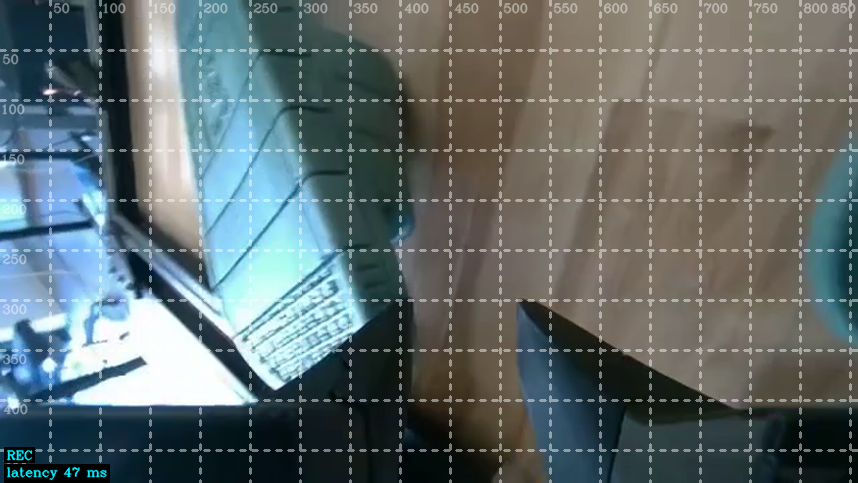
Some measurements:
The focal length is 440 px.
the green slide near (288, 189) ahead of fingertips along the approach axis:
4 centimetres
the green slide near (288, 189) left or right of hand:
left
